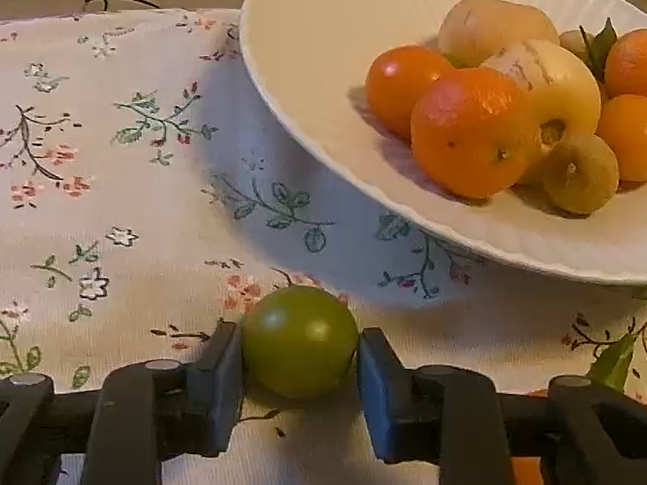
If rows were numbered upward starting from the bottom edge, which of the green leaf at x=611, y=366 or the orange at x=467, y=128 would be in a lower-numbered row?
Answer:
The green leaf.
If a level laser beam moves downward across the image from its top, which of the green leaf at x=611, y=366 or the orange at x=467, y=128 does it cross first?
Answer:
The orange.
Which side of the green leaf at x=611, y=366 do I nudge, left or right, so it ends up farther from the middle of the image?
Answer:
Left.
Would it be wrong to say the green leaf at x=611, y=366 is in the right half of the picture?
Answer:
No.
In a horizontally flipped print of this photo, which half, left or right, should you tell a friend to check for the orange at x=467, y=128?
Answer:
Left.
